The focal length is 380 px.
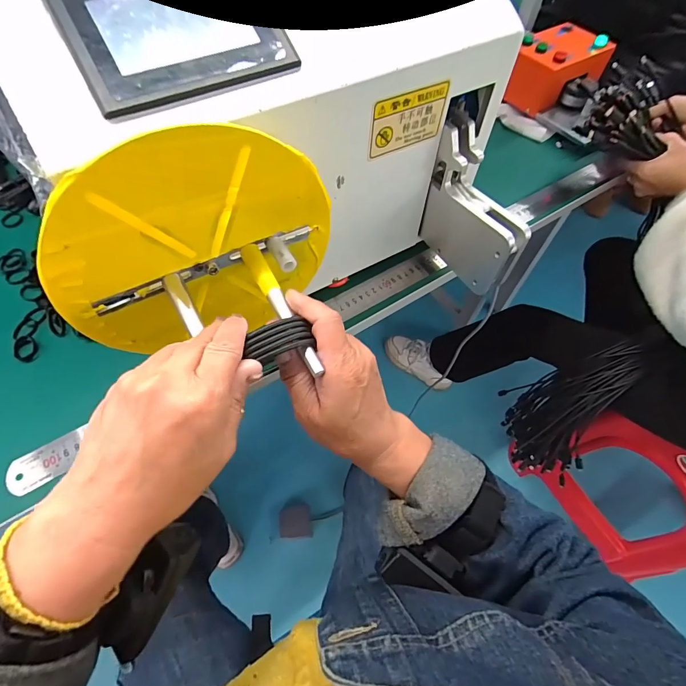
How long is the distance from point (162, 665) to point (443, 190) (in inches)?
24.96

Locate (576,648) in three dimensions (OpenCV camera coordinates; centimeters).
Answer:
(12.2, 16.0, 19.8)

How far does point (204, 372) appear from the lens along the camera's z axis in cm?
19.0

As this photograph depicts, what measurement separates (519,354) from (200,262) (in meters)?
0.818

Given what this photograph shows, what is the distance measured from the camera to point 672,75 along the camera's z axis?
0.718 meters

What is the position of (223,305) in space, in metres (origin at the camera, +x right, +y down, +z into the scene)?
(-0.098, -0.031, 0.310)

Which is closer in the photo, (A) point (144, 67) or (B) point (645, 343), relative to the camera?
(A) point (144, 67)

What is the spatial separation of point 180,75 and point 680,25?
90.8 centimetres

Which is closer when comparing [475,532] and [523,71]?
[475,532]

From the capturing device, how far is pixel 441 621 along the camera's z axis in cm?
22.2

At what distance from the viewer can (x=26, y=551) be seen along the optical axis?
0.165 meters

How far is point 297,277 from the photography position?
33.7 centimetres

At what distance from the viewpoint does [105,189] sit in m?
0.202

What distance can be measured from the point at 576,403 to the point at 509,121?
522mm

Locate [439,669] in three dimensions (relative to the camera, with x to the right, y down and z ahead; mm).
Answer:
(47, 161, 186)

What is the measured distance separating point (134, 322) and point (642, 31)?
1006mm

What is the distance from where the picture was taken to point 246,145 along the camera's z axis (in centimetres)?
22.5

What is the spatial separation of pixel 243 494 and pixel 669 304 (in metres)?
1.035

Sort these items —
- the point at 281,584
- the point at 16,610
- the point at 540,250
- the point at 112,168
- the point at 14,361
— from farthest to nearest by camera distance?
the point at 540,250
the point at 281,584
the point at 14,361
the point at 112,168
the point at 16,610

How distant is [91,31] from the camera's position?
239 millimetres

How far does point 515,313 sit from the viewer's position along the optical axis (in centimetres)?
88.8

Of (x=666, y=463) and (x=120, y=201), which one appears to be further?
(x=666, y=463)

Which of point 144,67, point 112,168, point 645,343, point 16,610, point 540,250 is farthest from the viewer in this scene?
point 540,250
